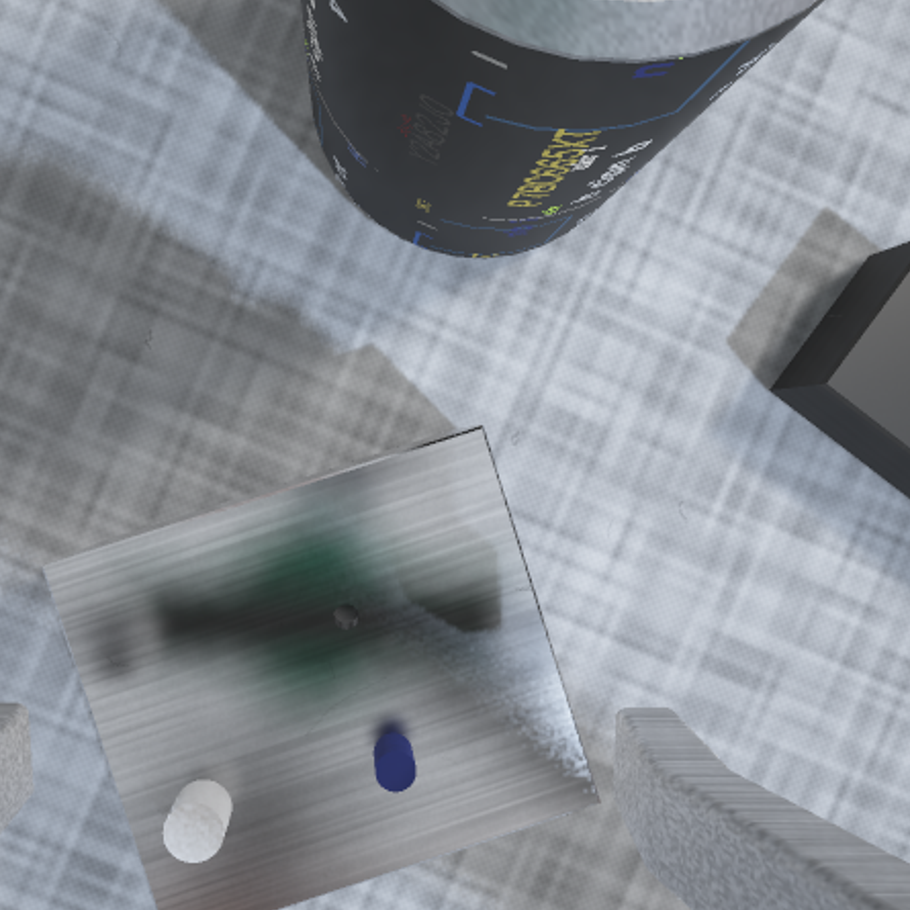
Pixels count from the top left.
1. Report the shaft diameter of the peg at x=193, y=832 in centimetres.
1.0
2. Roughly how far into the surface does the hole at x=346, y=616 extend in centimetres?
0.6
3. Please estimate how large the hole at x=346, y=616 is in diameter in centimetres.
0.5
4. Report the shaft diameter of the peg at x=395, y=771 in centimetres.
0.7
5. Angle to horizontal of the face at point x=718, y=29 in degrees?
45
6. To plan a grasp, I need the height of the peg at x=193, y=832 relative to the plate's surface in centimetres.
1.0
